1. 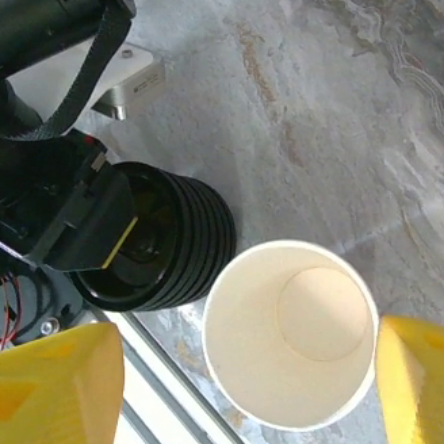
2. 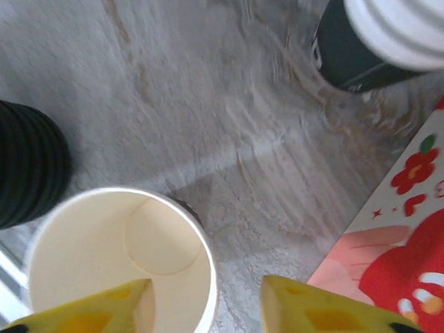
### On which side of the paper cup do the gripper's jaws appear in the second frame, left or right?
Right

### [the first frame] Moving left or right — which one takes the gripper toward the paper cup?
Right

